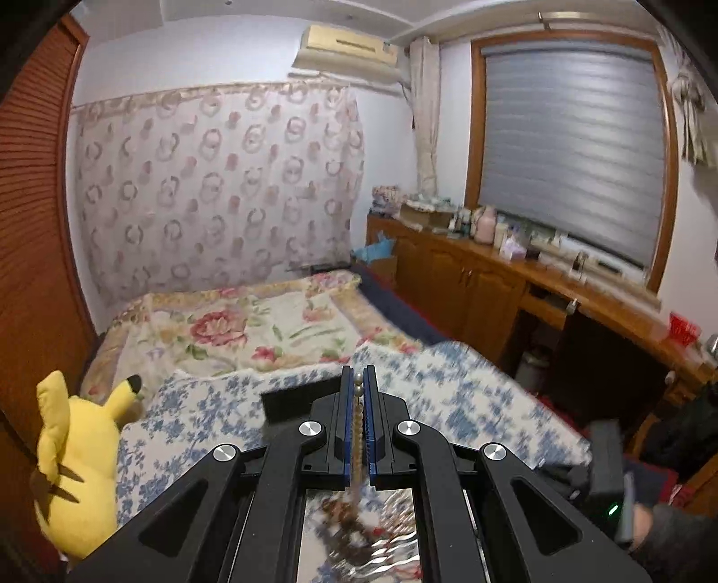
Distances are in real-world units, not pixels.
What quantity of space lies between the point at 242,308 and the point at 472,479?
4.231 ft

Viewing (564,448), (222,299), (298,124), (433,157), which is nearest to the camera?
(564,448)

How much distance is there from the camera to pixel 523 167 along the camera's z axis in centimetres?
145.5

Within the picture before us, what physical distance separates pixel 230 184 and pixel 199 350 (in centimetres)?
134.0

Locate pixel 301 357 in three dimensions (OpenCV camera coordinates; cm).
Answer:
(-19.9, 18.3, 94.0)

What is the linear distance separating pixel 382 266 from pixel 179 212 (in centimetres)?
155.1

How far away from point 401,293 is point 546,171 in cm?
141.9

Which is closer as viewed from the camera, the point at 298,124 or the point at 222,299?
the point at 222,299

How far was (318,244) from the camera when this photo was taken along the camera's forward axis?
2.230 m

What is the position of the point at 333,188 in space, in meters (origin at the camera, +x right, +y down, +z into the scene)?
(-0.205, -0.941, 2.071)

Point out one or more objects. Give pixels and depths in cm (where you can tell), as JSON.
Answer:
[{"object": "yellow plush toy", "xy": [76, 453]}, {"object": "beige bead necklace", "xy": [357, 417]}, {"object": "wooden counter", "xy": [515, 273], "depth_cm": 125.8}]

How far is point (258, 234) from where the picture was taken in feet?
6.440

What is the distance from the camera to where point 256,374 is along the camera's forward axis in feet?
2.670

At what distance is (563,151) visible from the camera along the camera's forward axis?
1.156m

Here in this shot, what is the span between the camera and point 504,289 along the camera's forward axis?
1.328 m

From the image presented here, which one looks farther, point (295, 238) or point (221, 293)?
point (295, 238)

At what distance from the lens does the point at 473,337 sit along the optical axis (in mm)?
1582

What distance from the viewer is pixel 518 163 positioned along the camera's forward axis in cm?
147.7
